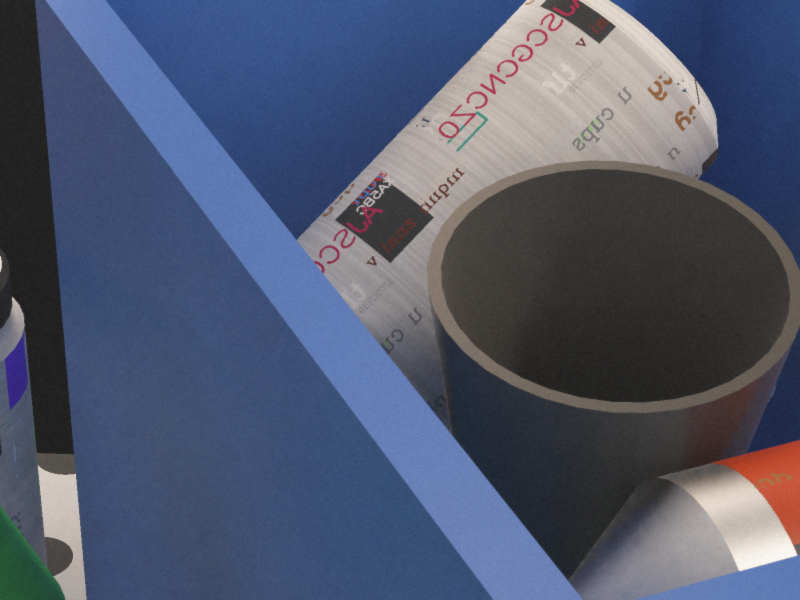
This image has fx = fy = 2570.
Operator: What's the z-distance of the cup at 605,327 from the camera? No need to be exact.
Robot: 0.60m
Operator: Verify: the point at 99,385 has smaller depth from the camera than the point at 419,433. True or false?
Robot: false
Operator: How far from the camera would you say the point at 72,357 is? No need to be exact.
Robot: 0.70m
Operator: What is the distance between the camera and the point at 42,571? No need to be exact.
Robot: 0.58m
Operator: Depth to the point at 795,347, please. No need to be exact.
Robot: 0.71m
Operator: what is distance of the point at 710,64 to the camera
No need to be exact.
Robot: 0.72m
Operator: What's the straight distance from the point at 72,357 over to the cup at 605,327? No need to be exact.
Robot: 0.17m
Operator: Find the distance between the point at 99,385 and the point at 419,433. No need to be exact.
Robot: 0.22m
